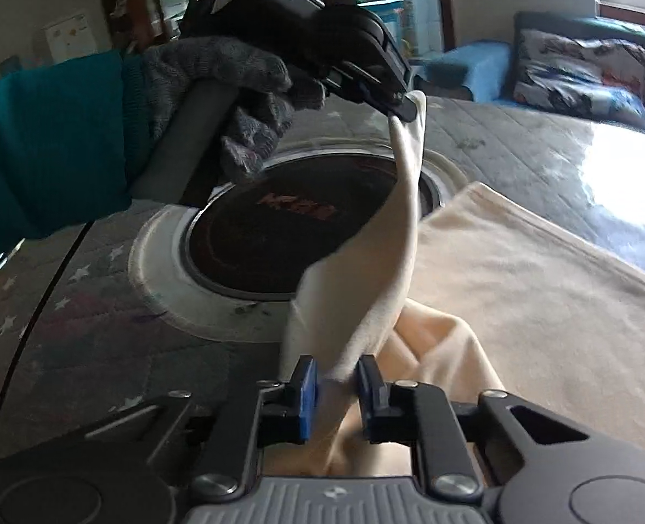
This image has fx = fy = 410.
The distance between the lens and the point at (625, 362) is 6.7 in.
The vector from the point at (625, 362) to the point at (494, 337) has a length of 3.1 in.
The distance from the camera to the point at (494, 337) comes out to 8.2 in.
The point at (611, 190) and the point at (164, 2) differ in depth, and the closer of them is the point at (611, 190).
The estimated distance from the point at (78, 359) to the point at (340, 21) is 11.4 in.
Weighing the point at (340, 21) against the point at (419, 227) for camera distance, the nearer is the point at (340, 21).
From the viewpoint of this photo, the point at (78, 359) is 10.3 in away.
